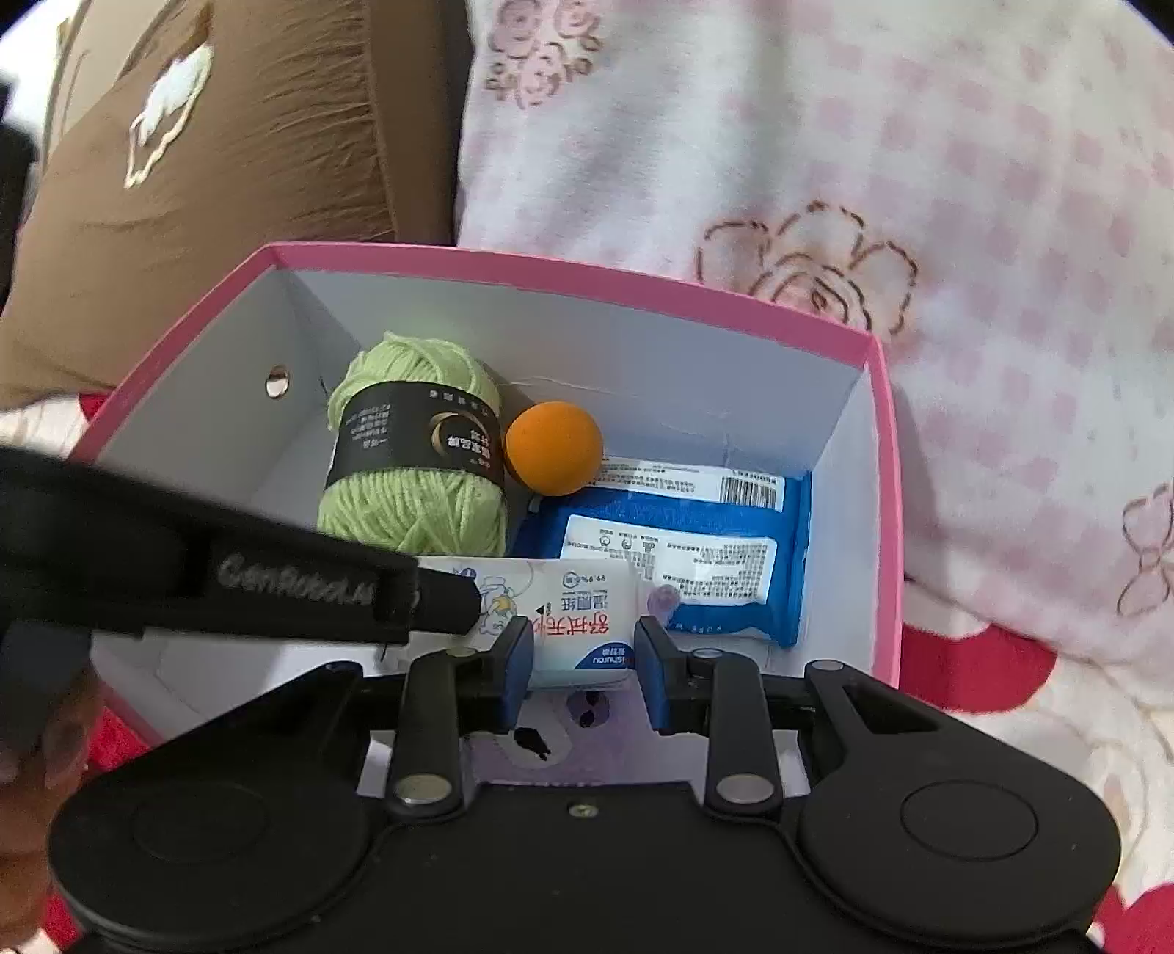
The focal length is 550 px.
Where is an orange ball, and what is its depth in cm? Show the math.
Location: (555, 448)
Endpoints: (504, 454), (602, 443)
Size in the image = sqrt((602 - 504)^2 + (454 - 443)^2) = 99 px
Real size: about 3.6 cm
Depth = focal length * real size / size in the image = 550 * 3.6 / 99 = 20.0 cm
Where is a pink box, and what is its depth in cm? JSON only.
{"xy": [588, 276], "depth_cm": 17.1}
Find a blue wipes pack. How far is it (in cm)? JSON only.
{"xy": [683, 558], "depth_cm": 19.5}
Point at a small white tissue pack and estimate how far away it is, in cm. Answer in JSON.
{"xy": [580, 595], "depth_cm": 13.1}
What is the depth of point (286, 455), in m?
0.247
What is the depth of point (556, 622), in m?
0.128
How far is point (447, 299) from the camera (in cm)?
19.5
